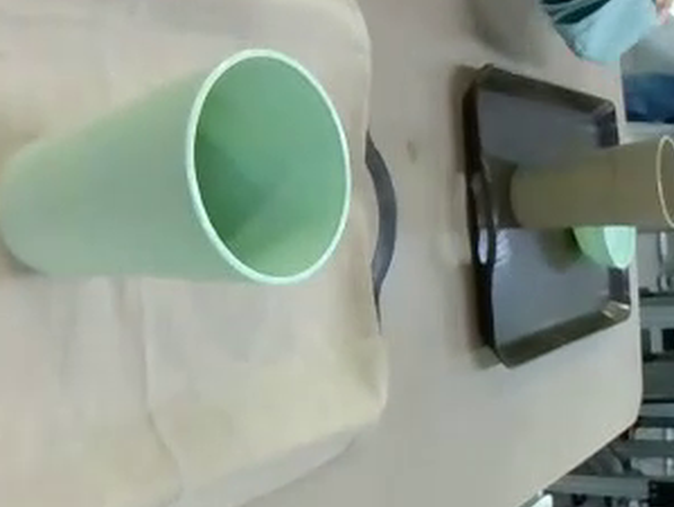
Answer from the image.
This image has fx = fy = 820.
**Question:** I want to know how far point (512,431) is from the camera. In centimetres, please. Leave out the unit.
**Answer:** 78.9

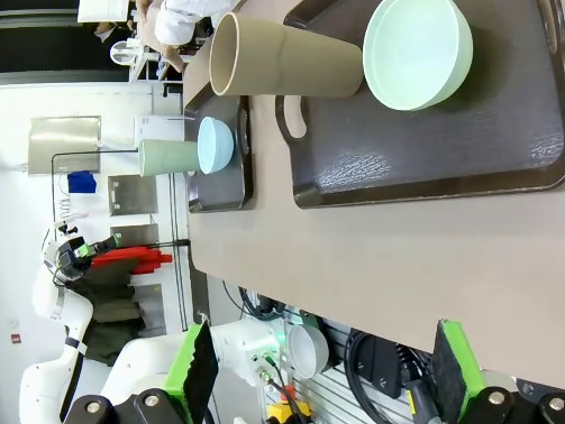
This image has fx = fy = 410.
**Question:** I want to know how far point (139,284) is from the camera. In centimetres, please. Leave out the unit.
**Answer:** 426.8

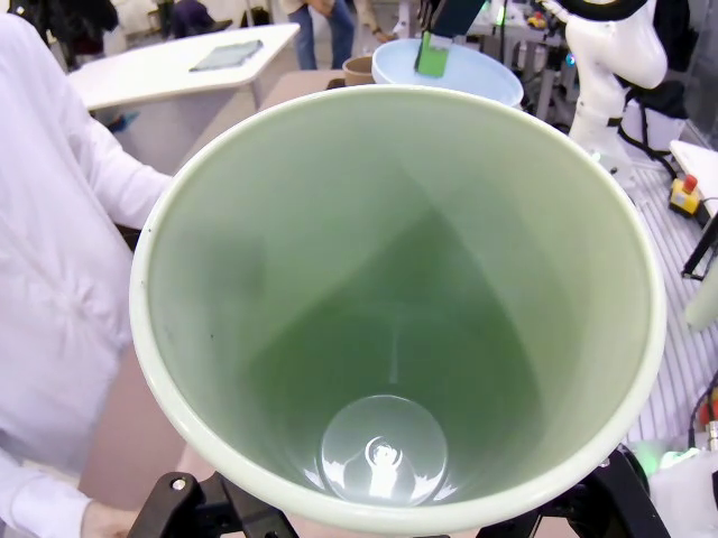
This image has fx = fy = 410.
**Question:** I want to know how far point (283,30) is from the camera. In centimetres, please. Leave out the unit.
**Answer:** 138.9

